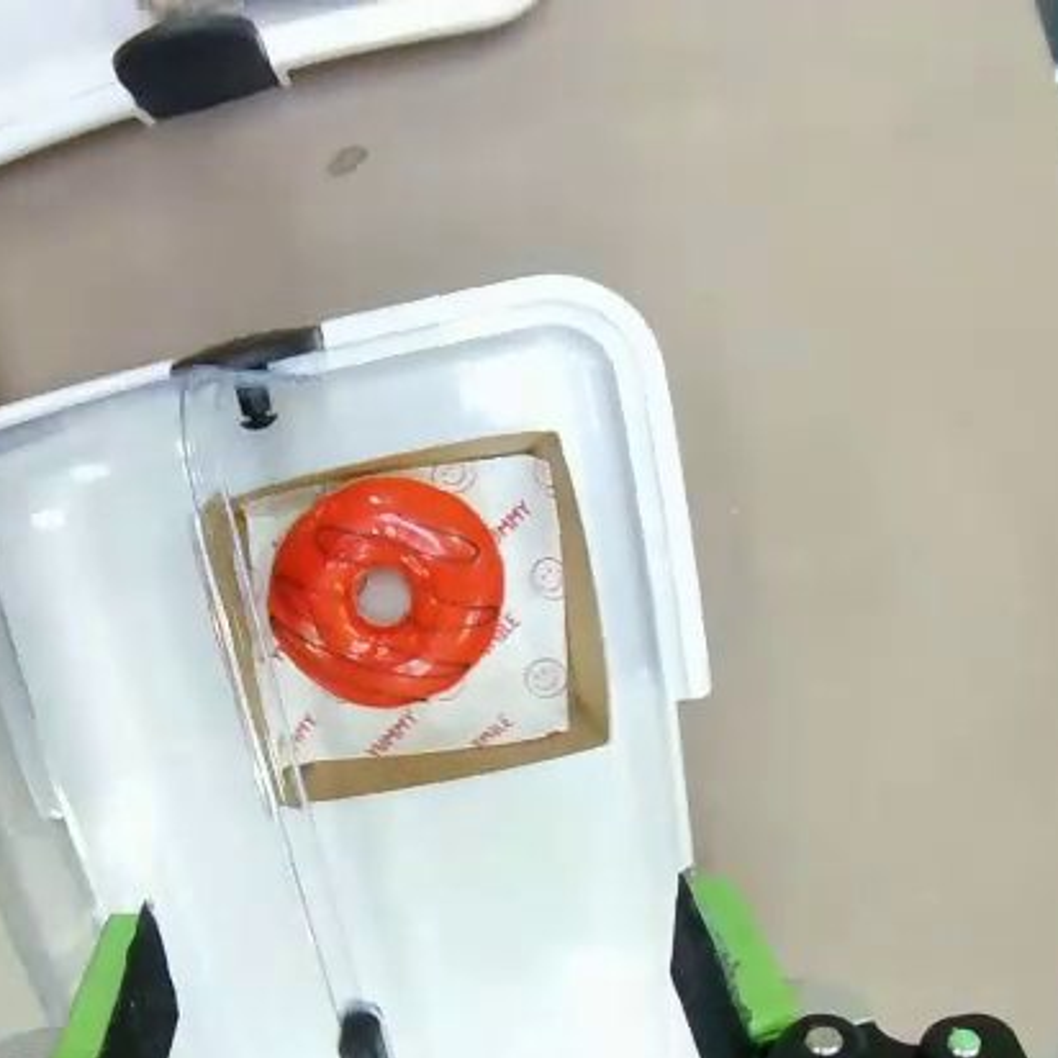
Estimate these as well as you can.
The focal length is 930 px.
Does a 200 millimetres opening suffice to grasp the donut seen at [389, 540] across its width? yes
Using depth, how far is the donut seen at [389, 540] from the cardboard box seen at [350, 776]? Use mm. around 104 millimetres
